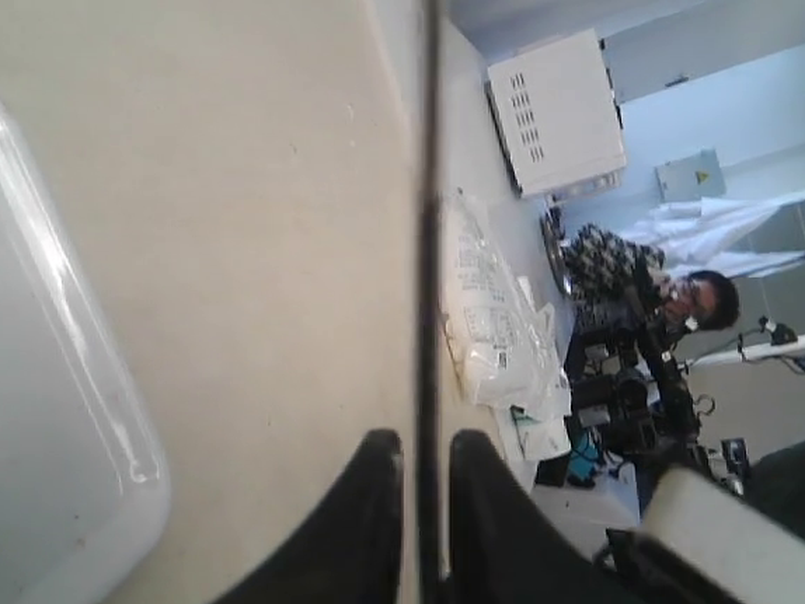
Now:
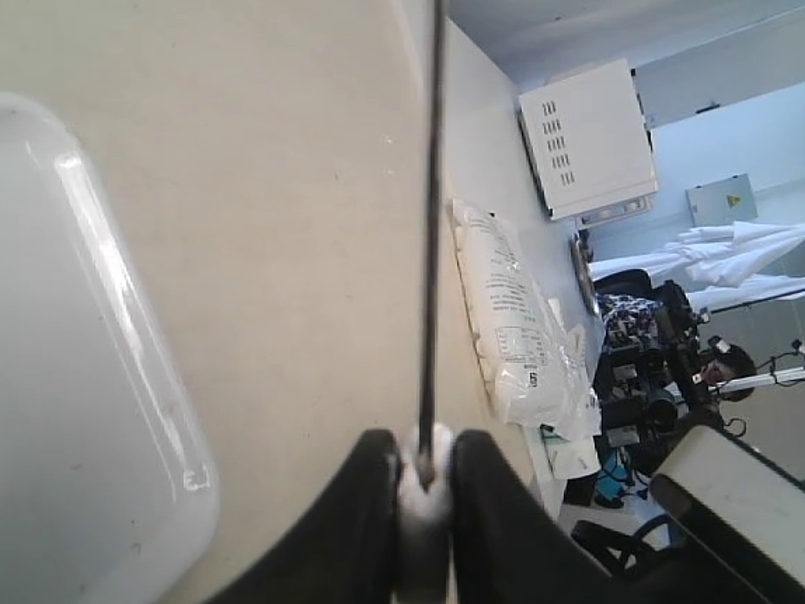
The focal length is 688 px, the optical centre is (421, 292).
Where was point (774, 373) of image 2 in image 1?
[742, 350]
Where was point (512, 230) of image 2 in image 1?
[481, 207]
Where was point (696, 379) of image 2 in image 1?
[665, 357]
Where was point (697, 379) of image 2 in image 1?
[667, 357]
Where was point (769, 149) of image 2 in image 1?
[736, 125]
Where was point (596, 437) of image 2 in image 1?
[567, 418]
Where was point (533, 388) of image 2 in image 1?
[503, 369]
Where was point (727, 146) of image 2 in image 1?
[695, 122]
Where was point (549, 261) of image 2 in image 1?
[519, 238]
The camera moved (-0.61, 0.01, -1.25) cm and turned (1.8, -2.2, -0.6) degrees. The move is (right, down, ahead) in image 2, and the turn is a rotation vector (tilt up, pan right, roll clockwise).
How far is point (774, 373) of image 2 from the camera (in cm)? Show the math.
Match in image 1: (742, 350)
Lens distortion: small
Corrected for the turn = (742, 350) rotated by (-1.8, 2.2, 0.6) degrees = (775, 377)
Disparity in y = 377 - 373 = 4 px, too small to triangulate
Estimated depth: about 156.2 cm
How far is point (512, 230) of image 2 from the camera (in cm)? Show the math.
Match in image 1: (481, 207)
Lens distortion: small
Corrected for the turn = (481, 207) rotated by (-1.8, 2.2, 0.6) degrees = (508, 229)
Disparity in x = 508 - 512 = -4 px, too small to triangulate
Estimated depth: about 90.3 cm
